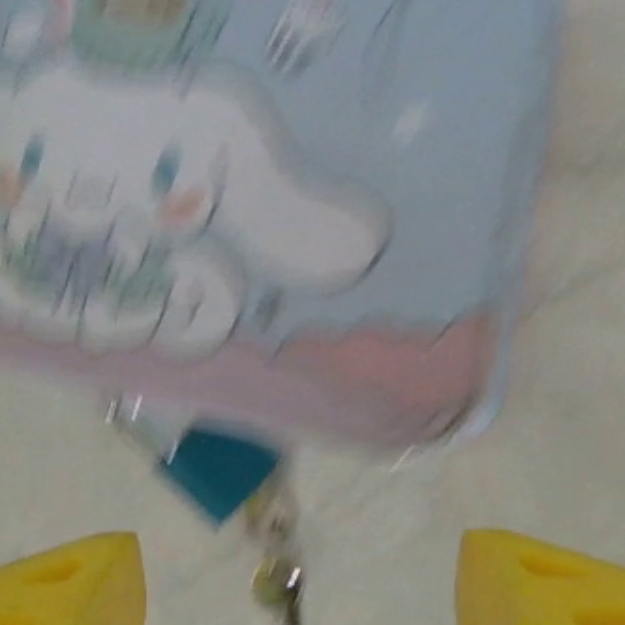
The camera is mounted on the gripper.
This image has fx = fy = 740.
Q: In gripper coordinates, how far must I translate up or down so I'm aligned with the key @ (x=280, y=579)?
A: Down by 8.7cm
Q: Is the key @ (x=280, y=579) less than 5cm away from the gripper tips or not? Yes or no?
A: No
